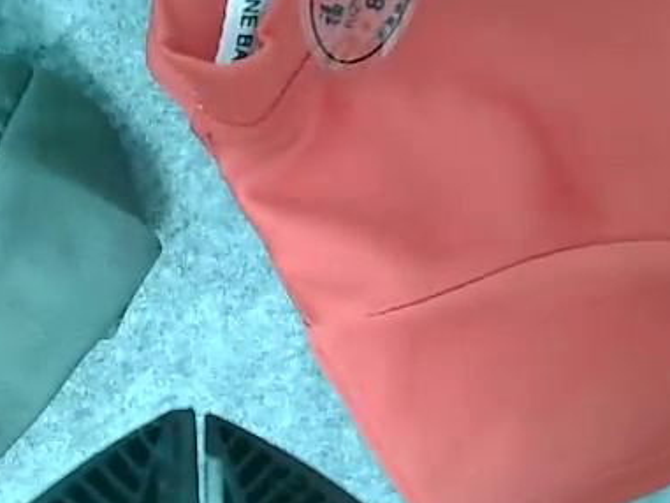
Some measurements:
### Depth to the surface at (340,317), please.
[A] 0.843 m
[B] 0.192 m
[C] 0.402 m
B

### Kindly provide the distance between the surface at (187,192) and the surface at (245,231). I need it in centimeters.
1.7 cm

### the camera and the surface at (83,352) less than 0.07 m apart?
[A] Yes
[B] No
B

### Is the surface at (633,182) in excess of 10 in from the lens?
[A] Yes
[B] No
B

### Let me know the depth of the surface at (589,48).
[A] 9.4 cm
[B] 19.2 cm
B

